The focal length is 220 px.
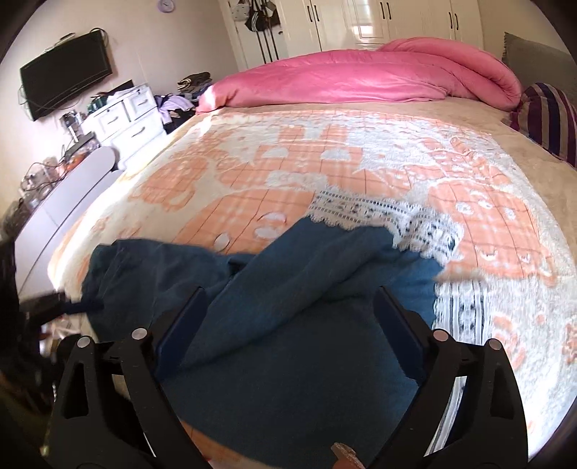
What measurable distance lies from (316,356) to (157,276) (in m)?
0.21

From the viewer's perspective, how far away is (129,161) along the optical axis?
120.0 cm

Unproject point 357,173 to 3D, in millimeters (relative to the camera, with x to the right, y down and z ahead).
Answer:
(112, -91, 338)

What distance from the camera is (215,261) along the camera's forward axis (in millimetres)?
244

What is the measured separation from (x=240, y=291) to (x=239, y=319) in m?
0.03

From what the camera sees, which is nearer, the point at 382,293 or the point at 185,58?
the point at 382,293

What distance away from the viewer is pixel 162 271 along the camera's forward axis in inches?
9.68

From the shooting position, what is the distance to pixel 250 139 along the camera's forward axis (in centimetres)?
52.4

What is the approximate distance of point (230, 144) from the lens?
52.4 centimetres

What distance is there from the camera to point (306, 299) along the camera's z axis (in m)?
0.18

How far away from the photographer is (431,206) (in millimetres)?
257

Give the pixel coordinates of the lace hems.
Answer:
(379, 213)

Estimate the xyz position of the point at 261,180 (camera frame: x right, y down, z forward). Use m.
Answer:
(-0.046, -0.085, 0.374)

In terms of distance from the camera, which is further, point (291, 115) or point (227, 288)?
point (291, 115)

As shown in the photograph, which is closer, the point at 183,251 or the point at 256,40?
the point at 183,251

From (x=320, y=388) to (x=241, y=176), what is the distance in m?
0.36

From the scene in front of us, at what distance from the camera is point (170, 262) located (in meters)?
0.26

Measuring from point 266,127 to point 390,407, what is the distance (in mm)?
624

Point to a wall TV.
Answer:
[65,76]
